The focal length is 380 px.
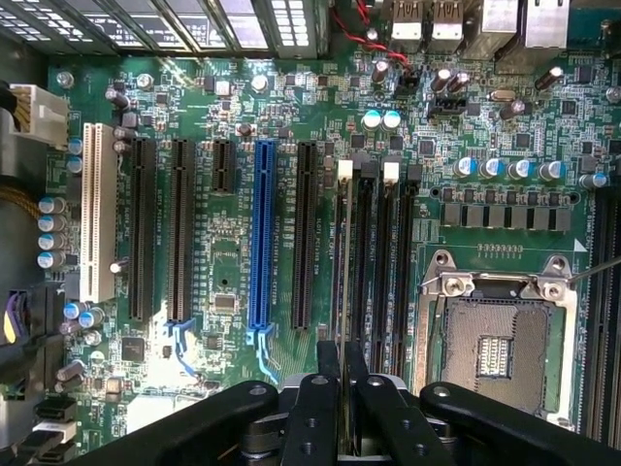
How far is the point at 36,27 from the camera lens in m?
0.17

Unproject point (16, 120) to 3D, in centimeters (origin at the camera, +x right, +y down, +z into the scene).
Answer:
(-12.9, -5.1, 16.7)

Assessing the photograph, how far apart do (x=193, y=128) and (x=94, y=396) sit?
0.489 ft

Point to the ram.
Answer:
(342, 282)

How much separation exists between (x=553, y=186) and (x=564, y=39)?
0.07 metres

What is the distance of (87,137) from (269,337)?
129 millimetres

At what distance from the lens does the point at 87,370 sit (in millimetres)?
199

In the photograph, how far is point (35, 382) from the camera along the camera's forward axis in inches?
7.06

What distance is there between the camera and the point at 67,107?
19.2 cm

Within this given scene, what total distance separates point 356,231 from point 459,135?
0.07 metres

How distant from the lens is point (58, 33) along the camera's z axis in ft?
0.56

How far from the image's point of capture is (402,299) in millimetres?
186

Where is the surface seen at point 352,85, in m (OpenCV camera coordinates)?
(0.021, -0.074, 0.186)

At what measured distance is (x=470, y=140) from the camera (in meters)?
0.18

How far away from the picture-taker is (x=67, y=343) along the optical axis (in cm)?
19.7
